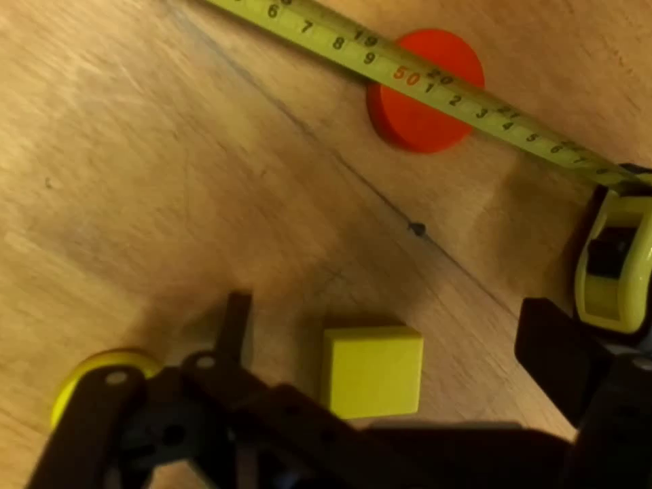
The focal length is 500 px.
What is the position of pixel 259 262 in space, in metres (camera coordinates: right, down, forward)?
(-0.021, 0.006, 0.157)

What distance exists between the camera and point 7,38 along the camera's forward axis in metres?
0.127

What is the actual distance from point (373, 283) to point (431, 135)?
5.2 cm

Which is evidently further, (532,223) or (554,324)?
(532,223)

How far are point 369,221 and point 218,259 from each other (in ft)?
0.167

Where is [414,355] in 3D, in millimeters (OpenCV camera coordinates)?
(29, 37, 166)

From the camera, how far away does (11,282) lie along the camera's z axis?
0.136m

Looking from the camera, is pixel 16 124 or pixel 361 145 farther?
pixel 361 145

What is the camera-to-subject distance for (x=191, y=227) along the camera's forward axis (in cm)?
14.9

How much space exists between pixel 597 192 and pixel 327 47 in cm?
11.7

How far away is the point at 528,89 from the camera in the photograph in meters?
0.176

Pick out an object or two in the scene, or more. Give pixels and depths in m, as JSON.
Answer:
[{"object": "red disc", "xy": [424, 122], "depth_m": 0.155}, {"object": "loose yellow square", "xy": [375, 373], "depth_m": 0.162}]

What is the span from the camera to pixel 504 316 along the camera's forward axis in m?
0.188

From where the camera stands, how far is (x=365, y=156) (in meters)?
0.162

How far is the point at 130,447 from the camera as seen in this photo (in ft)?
0.329

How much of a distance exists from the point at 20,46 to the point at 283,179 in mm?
80

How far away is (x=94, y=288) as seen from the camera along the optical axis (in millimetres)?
143

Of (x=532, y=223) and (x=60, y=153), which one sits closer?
(x=60, y=153)
